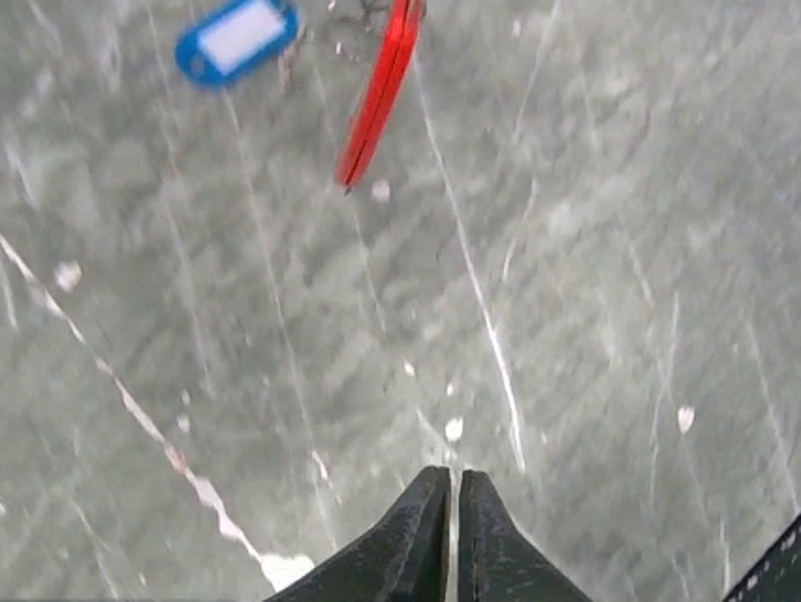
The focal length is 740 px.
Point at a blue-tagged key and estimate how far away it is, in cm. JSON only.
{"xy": [254, 29], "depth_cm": 26.0}
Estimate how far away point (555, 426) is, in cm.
29.8
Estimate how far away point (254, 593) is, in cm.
25.0
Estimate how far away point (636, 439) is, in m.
0.312
